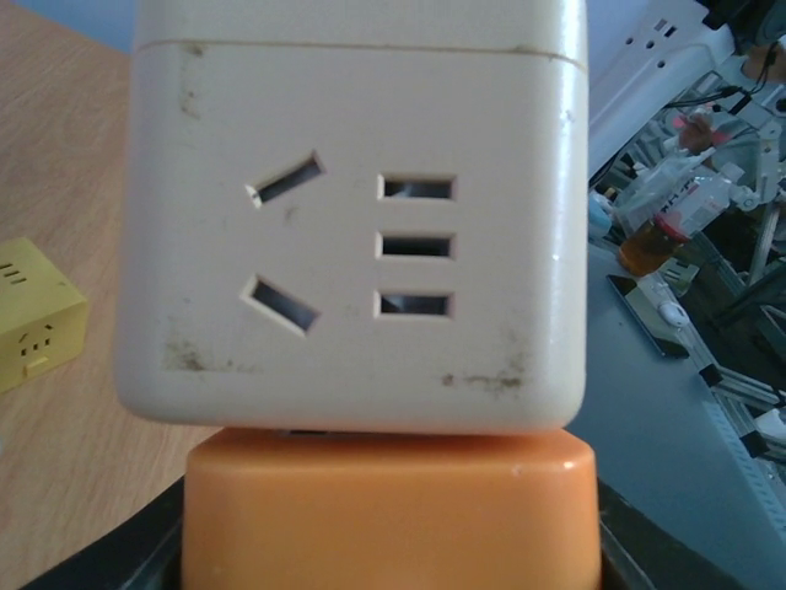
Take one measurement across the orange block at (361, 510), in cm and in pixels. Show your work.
Real size ~ 5.0 cm
Edge pixels: (186, 510), (597, 510)
Size in the image = 597 - 186 = 411 px
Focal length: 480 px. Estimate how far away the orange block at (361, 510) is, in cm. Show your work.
Distance = focal length * real size / size in the image = 480 * 5.0 / 411 = 5.8 cm
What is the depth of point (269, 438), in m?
0.061
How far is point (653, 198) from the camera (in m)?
0.943
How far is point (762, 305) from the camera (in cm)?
328.9
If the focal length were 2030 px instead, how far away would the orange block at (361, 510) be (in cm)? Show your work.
Distance = focal length * real size / size in the image = 2030 * 5.0 / 411 = 24.7 cm
